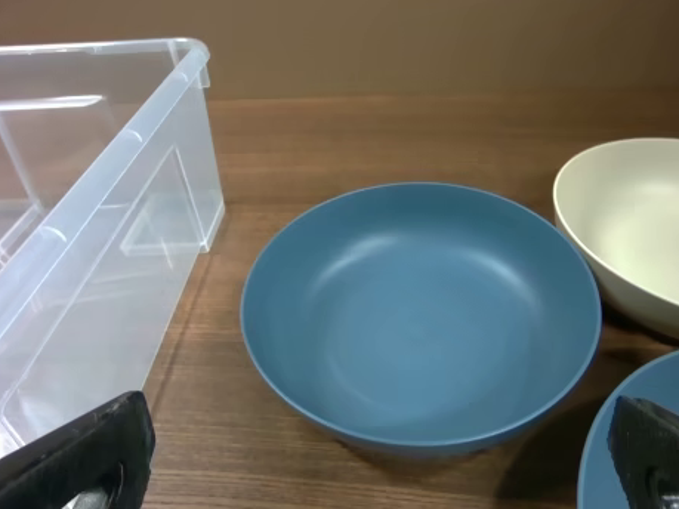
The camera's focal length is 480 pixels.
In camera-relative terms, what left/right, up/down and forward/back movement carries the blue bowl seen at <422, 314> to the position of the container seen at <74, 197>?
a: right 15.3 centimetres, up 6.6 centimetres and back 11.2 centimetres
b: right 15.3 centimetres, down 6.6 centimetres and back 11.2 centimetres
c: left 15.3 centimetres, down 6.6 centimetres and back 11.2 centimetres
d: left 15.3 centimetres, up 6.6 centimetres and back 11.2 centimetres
d: left 15.3 centimetres, up 6.6 centimetres and back 11.2 centimetres
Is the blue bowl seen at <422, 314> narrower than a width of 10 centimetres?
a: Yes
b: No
b: No
